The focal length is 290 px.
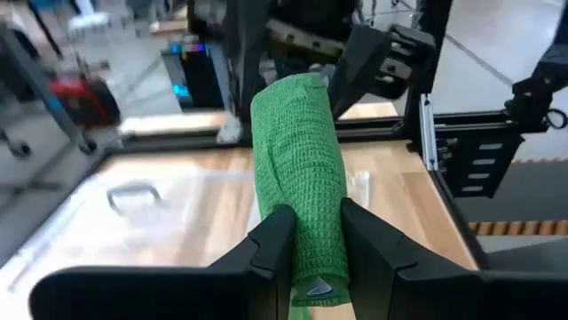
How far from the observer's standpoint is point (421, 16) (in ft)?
1.580

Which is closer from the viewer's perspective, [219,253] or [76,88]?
[219,253]

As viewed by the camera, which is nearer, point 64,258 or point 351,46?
point 351,46

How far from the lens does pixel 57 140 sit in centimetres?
246.2

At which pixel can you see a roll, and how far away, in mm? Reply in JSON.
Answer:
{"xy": [297, 151], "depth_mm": 116}

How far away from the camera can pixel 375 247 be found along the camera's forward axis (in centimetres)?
6.7

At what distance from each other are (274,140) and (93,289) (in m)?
0.095

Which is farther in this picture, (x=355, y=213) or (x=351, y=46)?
(x=351, y=46)

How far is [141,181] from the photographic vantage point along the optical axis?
0.626 meters

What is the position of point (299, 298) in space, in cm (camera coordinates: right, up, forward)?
(0.4, -4.4, 9.4)

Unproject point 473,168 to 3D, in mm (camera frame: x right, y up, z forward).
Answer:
(447, -14, 679)

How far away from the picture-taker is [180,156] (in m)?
0.688

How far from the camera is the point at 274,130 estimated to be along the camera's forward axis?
12.7cm

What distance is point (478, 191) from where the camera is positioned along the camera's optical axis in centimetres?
72.0

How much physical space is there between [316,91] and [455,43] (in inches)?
148.58

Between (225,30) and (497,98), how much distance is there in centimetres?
268.3

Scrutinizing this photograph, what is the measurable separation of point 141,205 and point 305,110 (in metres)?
0.540

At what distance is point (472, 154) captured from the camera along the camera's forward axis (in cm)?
65.8
